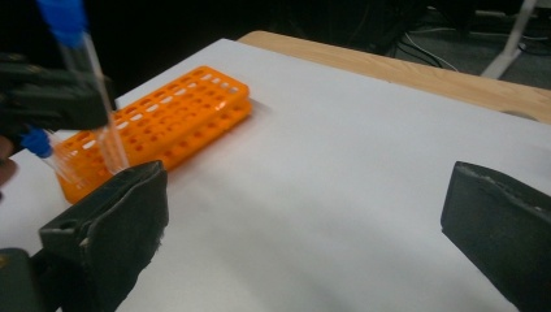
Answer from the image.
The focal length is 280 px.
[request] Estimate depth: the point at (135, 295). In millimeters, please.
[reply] 251 millimeters
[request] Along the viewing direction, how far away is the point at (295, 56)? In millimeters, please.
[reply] 552 millimeters
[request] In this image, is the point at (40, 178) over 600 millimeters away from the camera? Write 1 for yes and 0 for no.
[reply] 0
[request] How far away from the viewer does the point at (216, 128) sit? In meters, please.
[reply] 0.371 meters
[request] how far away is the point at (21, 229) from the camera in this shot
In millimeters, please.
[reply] 336 millimeters
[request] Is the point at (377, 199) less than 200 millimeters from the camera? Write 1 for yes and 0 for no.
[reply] 0
